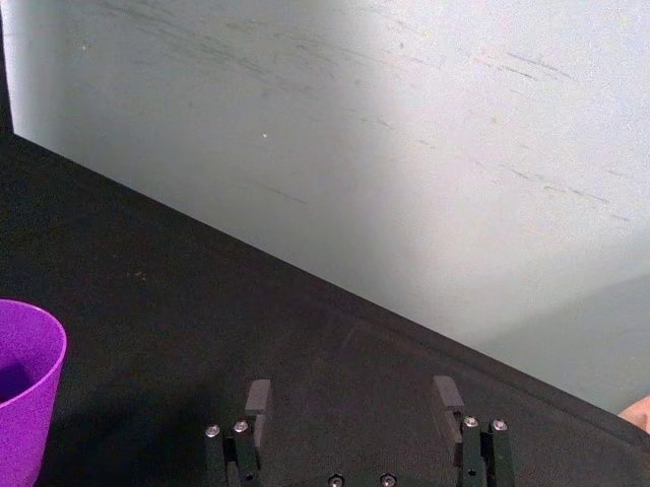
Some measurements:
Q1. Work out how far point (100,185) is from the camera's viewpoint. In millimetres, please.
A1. Roughly 457 millimetres

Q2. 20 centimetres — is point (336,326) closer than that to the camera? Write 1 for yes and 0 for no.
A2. 0

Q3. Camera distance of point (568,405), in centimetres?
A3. Roughly 36.9 centimetres

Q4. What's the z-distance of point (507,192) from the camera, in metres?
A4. Roughly 0.627 metres

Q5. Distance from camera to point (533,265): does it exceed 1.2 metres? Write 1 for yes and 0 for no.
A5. 0

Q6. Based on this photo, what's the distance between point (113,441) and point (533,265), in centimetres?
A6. Roughly 63.8 centimetres

